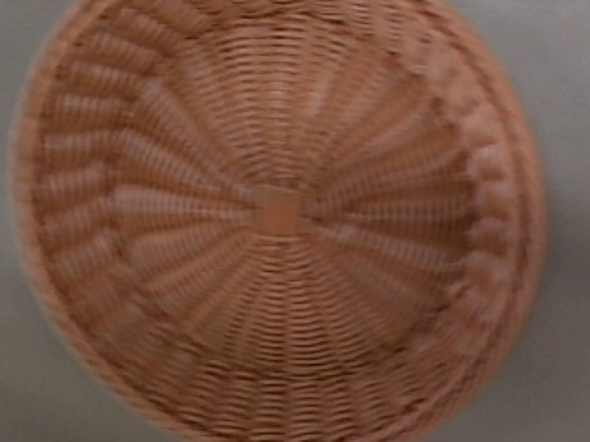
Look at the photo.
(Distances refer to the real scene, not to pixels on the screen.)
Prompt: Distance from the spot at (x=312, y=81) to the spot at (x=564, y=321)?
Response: 20.6 cm

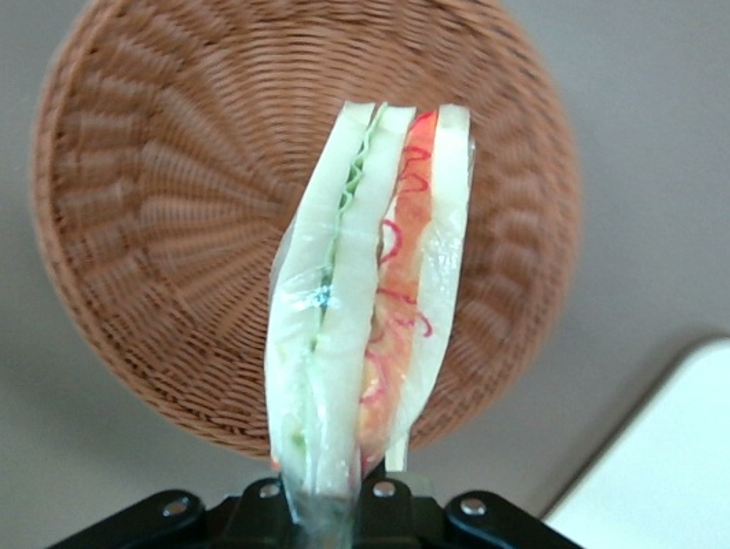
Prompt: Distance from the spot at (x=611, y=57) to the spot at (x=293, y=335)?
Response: 26.0 cm

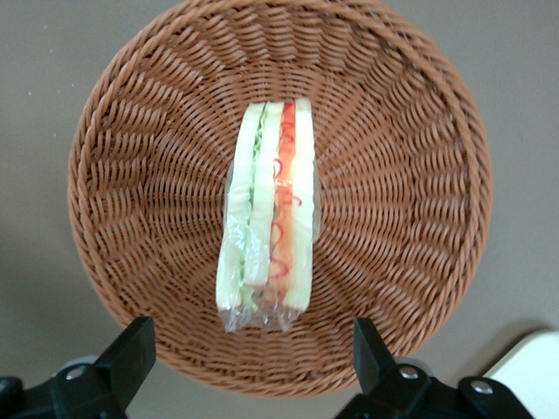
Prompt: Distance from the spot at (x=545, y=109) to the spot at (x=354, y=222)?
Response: 18.0 cm

